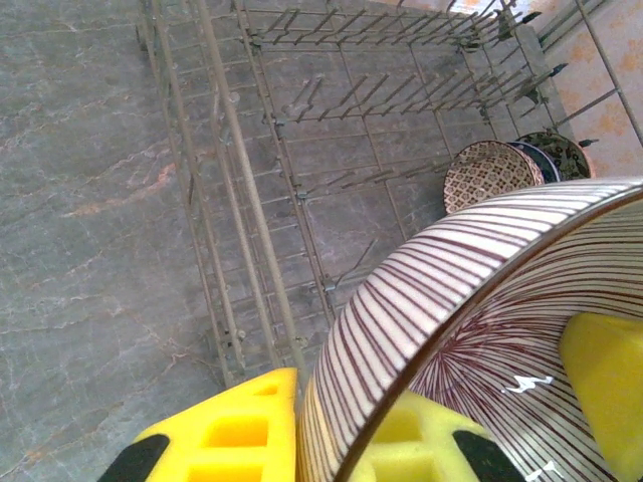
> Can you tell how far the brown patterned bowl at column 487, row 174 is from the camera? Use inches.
That's 18.5 inches.
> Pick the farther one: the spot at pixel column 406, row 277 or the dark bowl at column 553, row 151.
The dark bowl at column 553, row 151, it's more distant.
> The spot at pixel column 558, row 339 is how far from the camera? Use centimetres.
The camera is 11.8 centimetres from the spot at pixel column 558, row 339.
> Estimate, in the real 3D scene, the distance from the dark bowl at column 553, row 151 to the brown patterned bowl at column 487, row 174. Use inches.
I get 2.8 inches.
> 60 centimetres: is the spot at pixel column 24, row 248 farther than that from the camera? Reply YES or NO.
NO
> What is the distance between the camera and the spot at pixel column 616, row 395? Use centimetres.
Around 9.4 centimetres.
